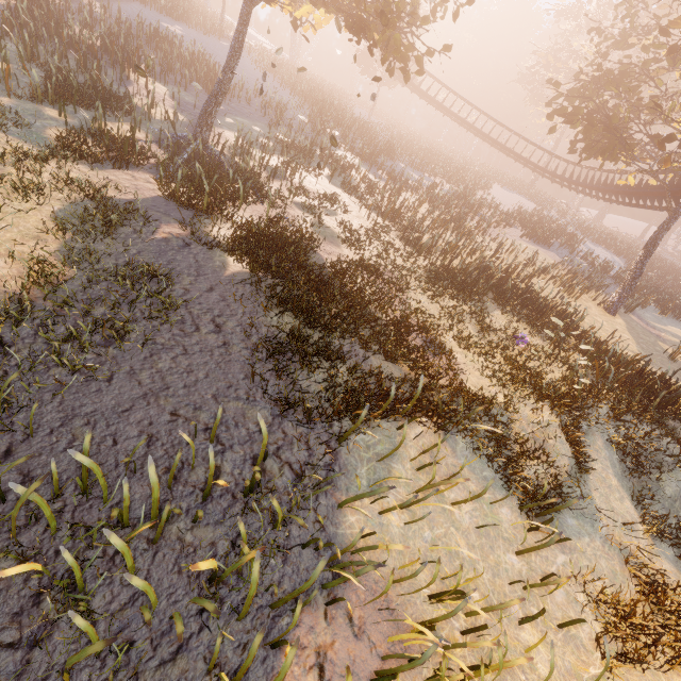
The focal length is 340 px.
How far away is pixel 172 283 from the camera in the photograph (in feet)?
25.4

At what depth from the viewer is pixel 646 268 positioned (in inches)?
1567

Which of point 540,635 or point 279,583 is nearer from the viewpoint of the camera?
point 279,583

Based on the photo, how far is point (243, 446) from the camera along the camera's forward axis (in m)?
5.55

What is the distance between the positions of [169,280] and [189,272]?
63cm

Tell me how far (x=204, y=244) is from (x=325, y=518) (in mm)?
7952

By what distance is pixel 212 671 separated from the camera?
350 centimetres

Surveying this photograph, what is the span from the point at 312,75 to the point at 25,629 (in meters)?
55.6

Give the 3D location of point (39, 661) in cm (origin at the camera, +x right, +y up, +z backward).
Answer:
(-278, -297, -315)

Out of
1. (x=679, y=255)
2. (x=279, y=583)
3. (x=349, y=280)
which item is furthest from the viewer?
(x=679, y=255)

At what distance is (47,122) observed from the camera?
36.7 feet

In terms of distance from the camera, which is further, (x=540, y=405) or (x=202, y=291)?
(x=540, y=405)

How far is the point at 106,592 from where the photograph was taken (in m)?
3.67

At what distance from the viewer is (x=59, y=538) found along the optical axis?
386 centimetres

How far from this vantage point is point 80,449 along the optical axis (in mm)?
4633

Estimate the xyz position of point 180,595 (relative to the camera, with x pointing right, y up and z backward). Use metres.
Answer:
(-1.82, -2.90, -3.87)

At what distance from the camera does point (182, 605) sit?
3.81 metres

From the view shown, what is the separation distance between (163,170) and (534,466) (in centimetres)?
1461

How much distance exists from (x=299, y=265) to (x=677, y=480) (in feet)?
40.4

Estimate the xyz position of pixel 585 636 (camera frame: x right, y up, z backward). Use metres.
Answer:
(4.49, -5.42, -6.23)

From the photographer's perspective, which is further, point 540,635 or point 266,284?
point 266,284

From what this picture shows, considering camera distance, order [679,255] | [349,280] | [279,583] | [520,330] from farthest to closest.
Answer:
[679,255] → [520,330] → [349,280] → [279,583]

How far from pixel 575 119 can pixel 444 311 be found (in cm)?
1381
